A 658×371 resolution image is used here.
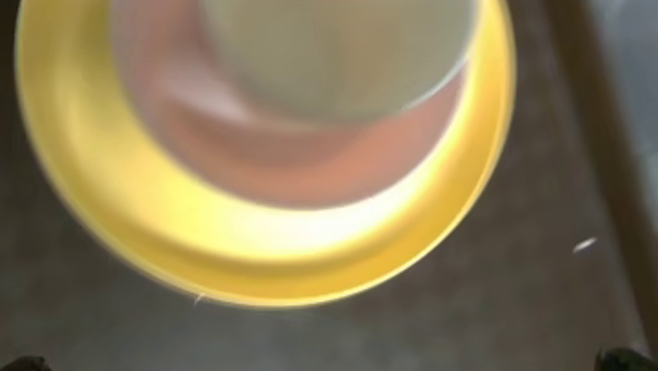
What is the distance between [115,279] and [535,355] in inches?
6.92

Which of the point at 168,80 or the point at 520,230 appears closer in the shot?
the point at 168,80

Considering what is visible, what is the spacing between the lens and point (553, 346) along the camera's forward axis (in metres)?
0.257

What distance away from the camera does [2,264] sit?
210 millimetres

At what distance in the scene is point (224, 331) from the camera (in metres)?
0.226

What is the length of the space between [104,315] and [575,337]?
0.643 feet

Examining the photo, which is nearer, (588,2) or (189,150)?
(189,150)

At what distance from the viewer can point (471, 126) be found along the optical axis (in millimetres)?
241

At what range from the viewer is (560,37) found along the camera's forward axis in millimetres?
267

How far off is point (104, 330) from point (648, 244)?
0.231 metres

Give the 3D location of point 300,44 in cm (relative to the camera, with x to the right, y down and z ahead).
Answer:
(-0.7, -3.5, 14.5)

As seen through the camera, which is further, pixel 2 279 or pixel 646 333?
pixel 646 333

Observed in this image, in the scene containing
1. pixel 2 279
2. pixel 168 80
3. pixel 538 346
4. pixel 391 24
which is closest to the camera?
pixel 391 24

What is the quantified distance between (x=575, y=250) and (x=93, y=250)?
0.660 feet

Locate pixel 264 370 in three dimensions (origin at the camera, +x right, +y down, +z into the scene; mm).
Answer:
(-25, 71, 228)

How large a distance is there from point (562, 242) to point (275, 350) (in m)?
0.133

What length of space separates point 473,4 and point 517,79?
0.399 ft

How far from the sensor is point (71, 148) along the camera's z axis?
0.205 m

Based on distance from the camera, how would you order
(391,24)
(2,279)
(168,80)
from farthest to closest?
(2,279)
(168,80)
(391,24)

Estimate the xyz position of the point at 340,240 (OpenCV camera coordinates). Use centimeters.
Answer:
(0.5, 2.2, 23.4)

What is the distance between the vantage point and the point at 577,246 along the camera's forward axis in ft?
0.863

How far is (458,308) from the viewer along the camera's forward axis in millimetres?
249

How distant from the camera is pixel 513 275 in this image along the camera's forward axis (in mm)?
255
